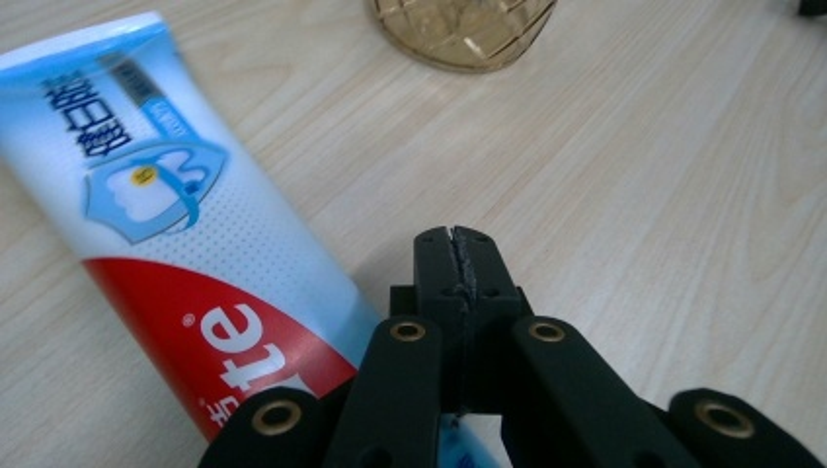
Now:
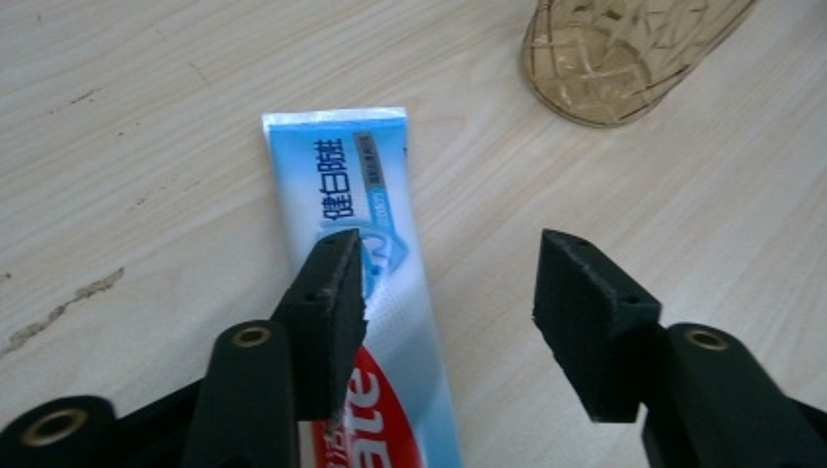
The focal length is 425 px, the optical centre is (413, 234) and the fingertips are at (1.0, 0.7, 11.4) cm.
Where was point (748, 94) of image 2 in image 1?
[637, 34]
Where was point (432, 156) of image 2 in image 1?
[242, 114]
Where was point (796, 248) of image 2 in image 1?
[703, 201]
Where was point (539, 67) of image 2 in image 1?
[383, 2]
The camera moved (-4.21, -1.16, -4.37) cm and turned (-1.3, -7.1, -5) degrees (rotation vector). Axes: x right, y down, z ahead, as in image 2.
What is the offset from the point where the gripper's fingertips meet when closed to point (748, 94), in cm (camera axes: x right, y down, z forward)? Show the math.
In image 1: (637, 34)
Lens distortion: small
Corrected for the turn = (637, 34) rotated by (1.3, 7.1, 5) degrees = (732, 30)
Shift in y = 30 - 94 = -64 px
Pixels from centre = 30 - 234 = -204 px
Depth = (focal length * move down - pixels from centre * move ahead) / shift = (425 * (-1.16) - (-204) * (-4.37)) / (-64) = (-493 - 891.48) / (-64) = -1384.48 / (-64) = 21.6 cm
Right of the camera ~ 17.2 cm
Down from the camera ~ -7.2 cm
Offset = (right, down, depth) - fingertips = (17.2, -7.2, 21.6) - (1.0, 0.7, 11.4) = (16.2, -7.9, 10.2) cm
Is that point where the fingertips would close? no
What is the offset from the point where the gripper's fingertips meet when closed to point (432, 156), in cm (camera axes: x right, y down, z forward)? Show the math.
In image 1: (242, 114)
Lens distortion: small
Corrected for the turn = (242, 114) rotated by (1.3, 7.1, 5) degrees = (311, 97)
Shift in x = 311 - 432 = -121 px
Pixels from centre = 311 - 413 = -102 px
Depth = (focal length * move right - pixels from centre * move ahead) / shift = (425 * (-4.21) - (-102) * (-4.37)) / (-121) = (-1789.25 - 445.74) / (-121) = -2234.99 / (-121) = 18.5 cm
Right of the camera = (x - centre x) * depth / focal length = (432 - 413) * 18.5 / 425 = 0.8 cm
Down from the camera = (y - centre y) * depth / focal length = (156 - 234) * 18.5 / 425 = -3.4 cm
Offset = (right, down, depth) - fingertips = (0.8, -3.4, 18.5) - (1.0, 0.7, 11.4) = (-0.2, -4.1, 7.1) cm
Is that point where the fingertips would close? no
